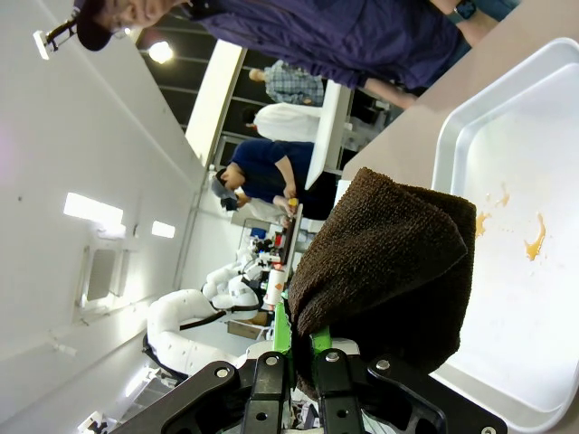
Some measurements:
camera depth of the surface at <137, 55>: 246.6 cm
viewer distance to the surface at <505, 91>: 32.2 cm
farther from camera (the surface at <441, 139> vs the surface at <482, 153>): the surface at <441, 139>
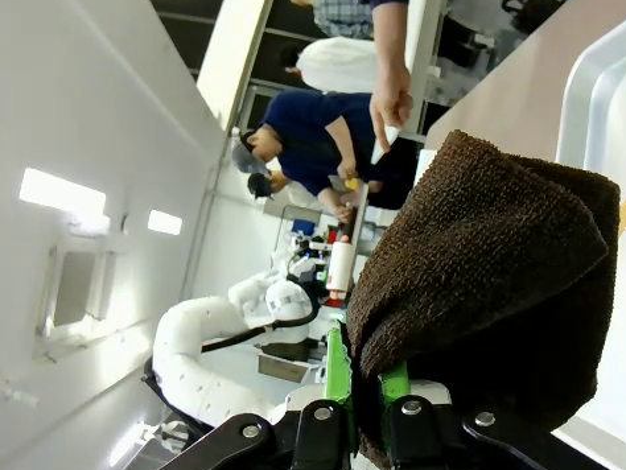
camera depth of the surface at <87, 223>: 302.6 cm
viewer distance to the surface at <81, 376>: 325.9 cm
farther from camera (the surface at <145, 450> vs the surface at <152, 15>): the surface at <145, 450>
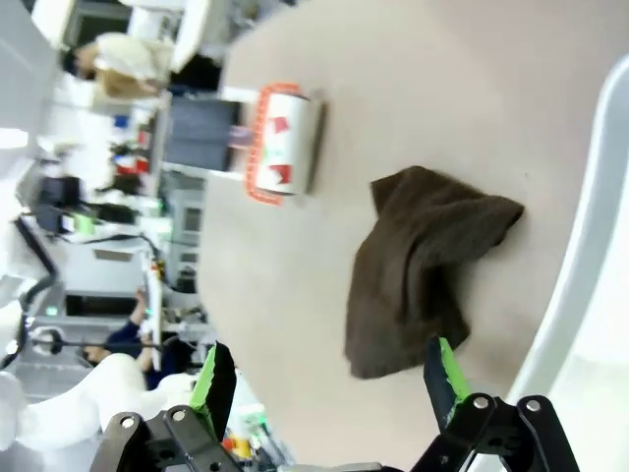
camera depth of the surface at <272, 128>: 36.4 cm
viewer distance to the surface at <409, 424>: 25.6 cm
farther from camera (the surface at <411, 445> vs the surface at <322, 161>): the surface at <322, 161>
